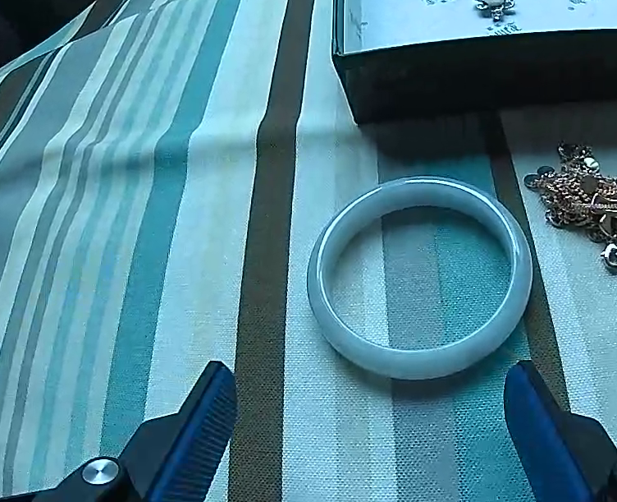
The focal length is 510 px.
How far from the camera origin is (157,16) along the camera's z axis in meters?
0.313

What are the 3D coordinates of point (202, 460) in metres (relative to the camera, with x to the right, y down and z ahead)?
(-0.023, 0.043, 0.096)

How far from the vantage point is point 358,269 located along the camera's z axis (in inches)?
6.43

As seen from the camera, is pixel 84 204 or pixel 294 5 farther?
pixel 294 5

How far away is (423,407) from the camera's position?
133 millimetres

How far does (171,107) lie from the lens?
0.810 ft

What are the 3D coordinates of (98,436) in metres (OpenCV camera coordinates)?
(-0.074, 0.063, 0.156)

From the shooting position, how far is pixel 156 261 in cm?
19.1

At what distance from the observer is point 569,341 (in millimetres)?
129

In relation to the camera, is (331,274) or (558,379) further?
(331,274)

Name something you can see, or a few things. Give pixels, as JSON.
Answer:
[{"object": "pale bangle", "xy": [420, 278]}]

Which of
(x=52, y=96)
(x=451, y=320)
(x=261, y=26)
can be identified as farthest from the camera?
(x=52, y=96)

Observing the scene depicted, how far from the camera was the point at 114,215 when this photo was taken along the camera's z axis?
0.213m

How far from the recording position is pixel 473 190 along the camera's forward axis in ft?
0.511

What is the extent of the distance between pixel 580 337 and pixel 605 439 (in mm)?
57

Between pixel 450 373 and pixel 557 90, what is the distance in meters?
0.118

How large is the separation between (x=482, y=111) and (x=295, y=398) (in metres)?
0.128

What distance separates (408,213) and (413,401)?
6.5 centimetres
